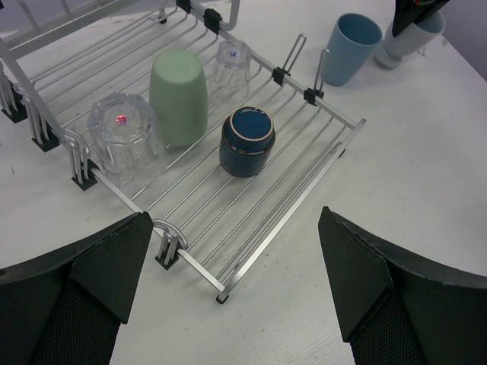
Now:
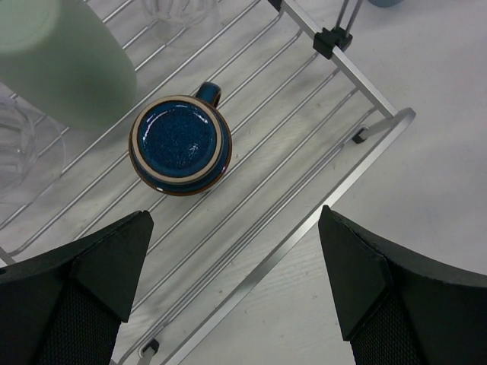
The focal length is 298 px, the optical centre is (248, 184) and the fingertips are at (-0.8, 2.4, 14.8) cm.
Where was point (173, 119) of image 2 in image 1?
[251, 114]
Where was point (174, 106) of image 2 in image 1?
[250, 109]
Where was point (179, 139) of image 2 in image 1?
[254, 122]
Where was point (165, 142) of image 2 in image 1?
[247, 124]
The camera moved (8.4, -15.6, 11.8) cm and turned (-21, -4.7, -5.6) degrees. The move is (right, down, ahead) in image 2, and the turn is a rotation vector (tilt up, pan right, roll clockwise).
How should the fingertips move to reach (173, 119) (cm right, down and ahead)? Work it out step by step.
Same point in image 1: (251, 114)
Lens distortion: small
Corrected for the turn = (251, 114) rotated by (21, 4.7, 5.6) degrees = (293, -17)
Shift in y = -17 - 119 = -136 px
Pixels from centre = -17 - 184 = -201 px
Depth = (focal length * move down - pixels from centre * move ahead) / shift = (298 * (-15.6) - (-201) * 11.8) / (-136) = (-4648.8 - (-2371.8)) / (-136) = -2277 / (-136) = 16.7 cm
Right of the camera = (x - centre x) * depth / focal length = (173 - 248) * 16.7 / 298 = -4.2 cm
Down from the camera = (y - centre y) * depth / focal length = (119 - 184) * 16.7 / 298 = -3.6 cm
Offset = (right, down, depth) - fingertips = (-4.2, -3.6, 16.7) - (-0.8, 2.4, 14.8) = (-3.4, -6.0, 1.9) cm
Is that point where the fingertips would close? no
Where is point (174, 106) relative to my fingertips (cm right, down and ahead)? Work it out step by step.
Same point in image 1: (250, 109)
Lens distortion: small
Corrected for the turn = (250, 109) rotated by (21, 4.7, 5.6) degrees = (292, -24)
Shift in y = -24 - 106 = -130 px
Pixels from centre = -24 - 184 = -208 px
Depth = (focal length * move down - pixels from centre * move ahead) / shift = (298 * (-15.6) - (-208) * 11.8) / (-130) = (-4648.8 - (-2454.4)) / (-130) = -2194.4 / (-130) = 16.9 cm
Right of the camera = (x - centre x) * depth / focal length = (174 - 248) * 16.9 / 298 = -4.2 cm
Down from the camera = (y - centre y) * depth / focal length = (106 - 184) * 16.9 / 298 = -4.4 cm
Offset = (right, down, depth) - fingertips = (-4.2, -4.4, 16.9) - (-0.8, 2.4, 14.8) = (-3.4, -6.8, 2.1) cm
Is that point where the fingertips would close? no
